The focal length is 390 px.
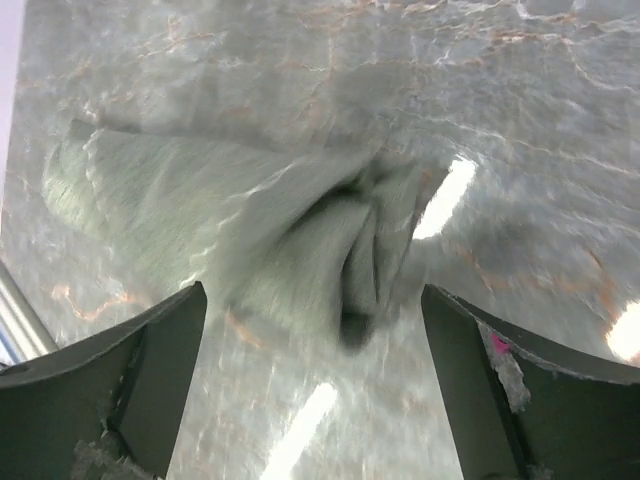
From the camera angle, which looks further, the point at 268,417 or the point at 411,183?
the point at 268,417

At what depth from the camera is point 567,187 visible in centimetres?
13.5

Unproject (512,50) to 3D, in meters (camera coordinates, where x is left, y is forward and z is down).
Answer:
(-0.070, 0.140, -0.069)

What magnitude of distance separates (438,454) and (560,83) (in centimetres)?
15.7

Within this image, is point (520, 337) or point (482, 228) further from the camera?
point (482, 228)

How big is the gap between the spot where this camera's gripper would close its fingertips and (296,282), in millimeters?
13

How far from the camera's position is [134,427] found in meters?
0.09

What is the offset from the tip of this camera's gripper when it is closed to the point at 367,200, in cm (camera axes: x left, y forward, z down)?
(-2.1, 0.1, -3.6)

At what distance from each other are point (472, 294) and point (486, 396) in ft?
0.22

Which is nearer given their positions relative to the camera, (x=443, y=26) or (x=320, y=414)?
(x=443, y=26)

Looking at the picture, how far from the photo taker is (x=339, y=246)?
147 millimetres

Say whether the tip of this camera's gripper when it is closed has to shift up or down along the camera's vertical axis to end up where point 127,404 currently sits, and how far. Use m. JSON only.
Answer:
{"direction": "down", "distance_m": 0.017}

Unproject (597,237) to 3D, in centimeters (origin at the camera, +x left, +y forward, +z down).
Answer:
(-9.5, 13.2, -0.1)

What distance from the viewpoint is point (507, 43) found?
0.14 meters

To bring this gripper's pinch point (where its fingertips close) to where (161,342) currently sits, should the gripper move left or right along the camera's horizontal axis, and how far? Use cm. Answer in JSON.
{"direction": "left", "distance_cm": 4.2}

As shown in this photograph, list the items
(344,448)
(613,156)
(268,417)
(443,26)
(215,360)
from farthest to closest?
(215,360), (268,417), (344,448), (443,26), (613,156)

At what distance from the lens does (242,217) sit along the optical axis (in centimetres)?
16.0

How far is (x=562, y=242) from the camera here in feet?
0.45

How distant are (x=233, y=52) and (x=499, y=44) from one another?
136mm

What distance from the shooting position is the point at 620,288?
130mm

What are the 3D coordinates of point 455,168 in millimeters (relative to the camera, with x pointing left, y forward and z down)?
(-55, 155, -29)

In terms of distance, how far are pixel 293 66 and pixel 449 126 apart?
0.277 ft

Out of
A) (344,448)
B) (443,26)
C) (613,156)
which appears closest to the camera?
(613,156)

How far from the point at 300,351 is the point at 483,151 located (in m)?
0.13

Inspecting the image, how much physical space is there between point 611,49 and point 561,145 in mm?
32

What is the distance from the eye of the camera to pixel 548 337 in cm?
14.3

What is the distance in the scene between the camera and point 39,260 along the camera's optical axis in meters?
0.38
